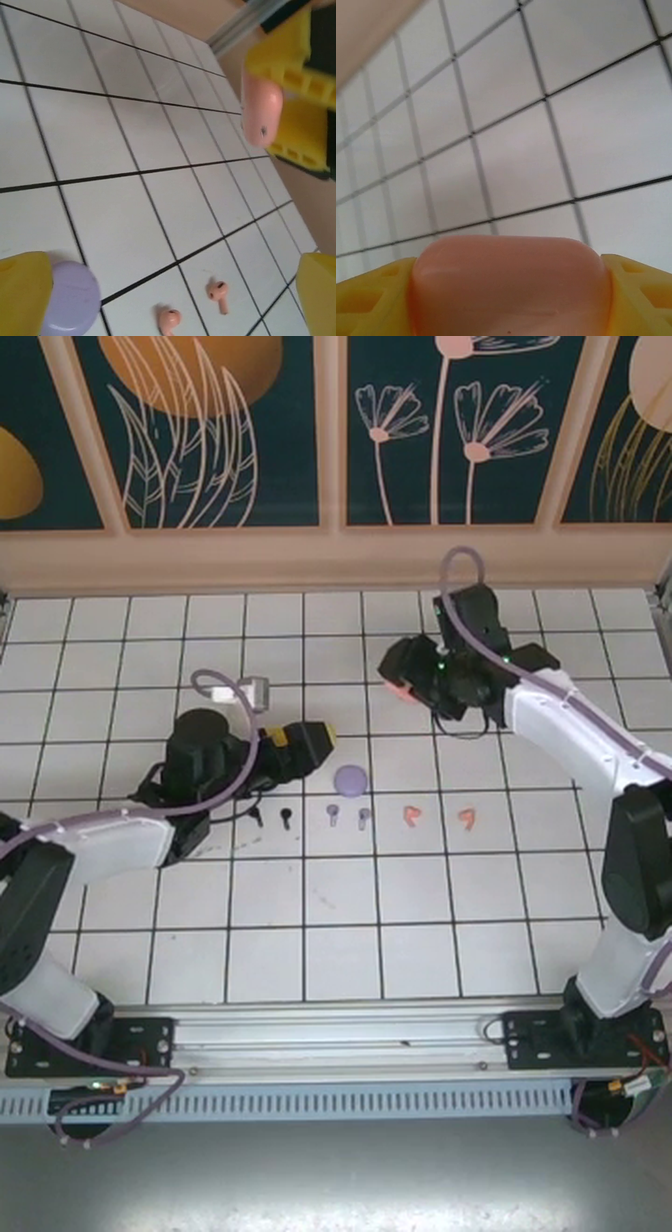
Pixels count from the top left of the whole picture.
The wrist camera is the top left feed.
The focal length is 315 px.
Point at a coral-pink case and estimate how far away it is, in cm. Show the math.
Position in the image: (263, 111)
Opposite edges: (242, 108), (282, 108)
Span in pixels = 282 − 242 = 40 px
Real span ≈ 2.2 cm
Depth = focal length × real span / span in pixels = 315 × 2.2 / 40 = 17.3 cm
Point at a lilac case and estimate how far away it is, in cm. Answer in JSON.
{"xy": [70, 302], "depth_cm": 19.9}
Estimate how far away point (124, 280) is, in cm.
25.9
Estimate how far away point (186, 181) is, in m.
0.393
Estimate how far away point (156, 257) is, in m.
0.296
